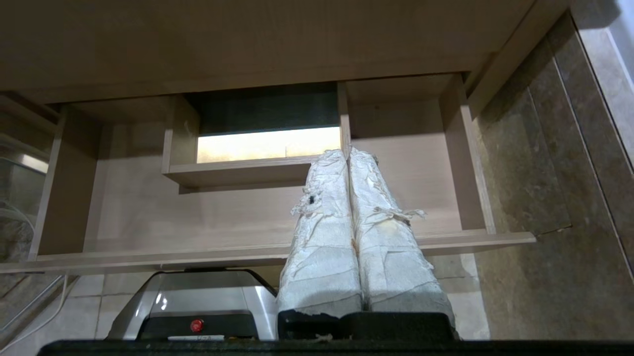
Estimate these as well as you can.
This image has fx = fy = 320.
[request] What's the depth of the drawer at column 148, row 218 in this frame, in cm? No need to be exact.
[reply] Depth: 79 centimetres.
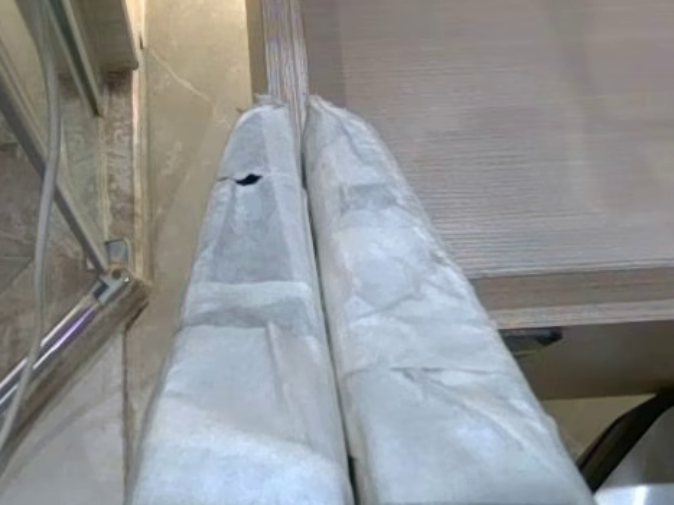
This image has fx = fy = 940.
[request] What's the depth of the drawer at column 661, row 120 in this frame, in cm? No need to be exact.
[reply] Depth: 53 centimetres.
